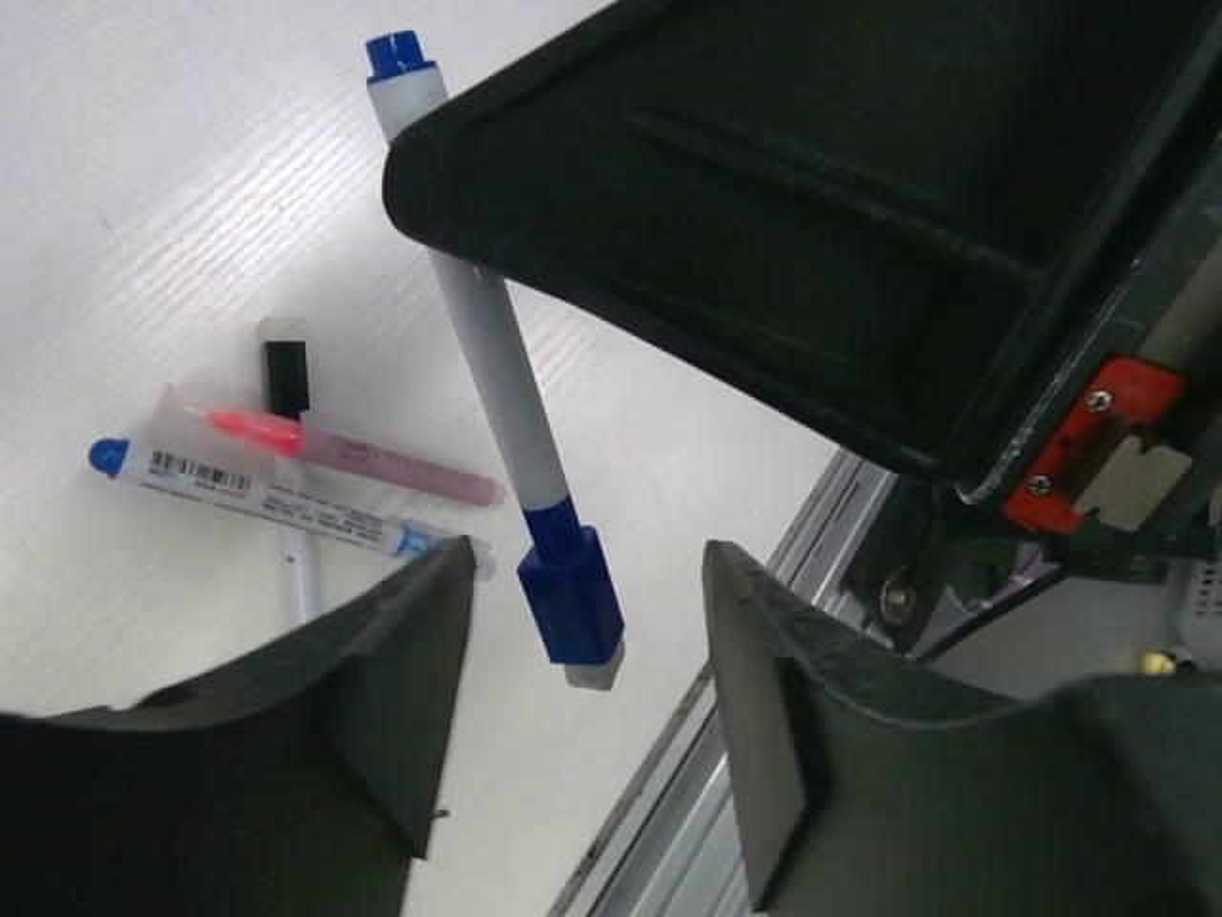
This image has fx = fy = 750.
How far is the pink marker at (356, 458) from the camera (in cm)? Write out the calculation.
Real size ≈ 11.5 cm
Edges: (160, 400), (498, 501)
Size in pixels = √((498 − 160)² + (501 − 400)²) = 353 px
Depth = focal length × real size ÷ size in pixels = 750 × 11.5 ÷ 353 = 24.4 cm
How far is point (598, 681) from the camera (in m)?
0.14
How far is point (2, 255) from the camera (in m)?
0.20
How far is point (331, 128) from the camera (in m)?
0.25
